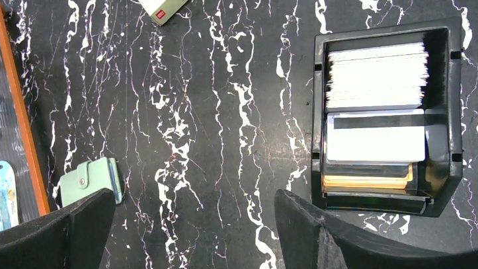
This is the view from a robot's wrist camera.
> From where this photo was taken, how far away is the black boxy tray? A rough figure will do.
28cm
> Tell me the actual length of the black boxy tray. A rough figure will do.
18cm
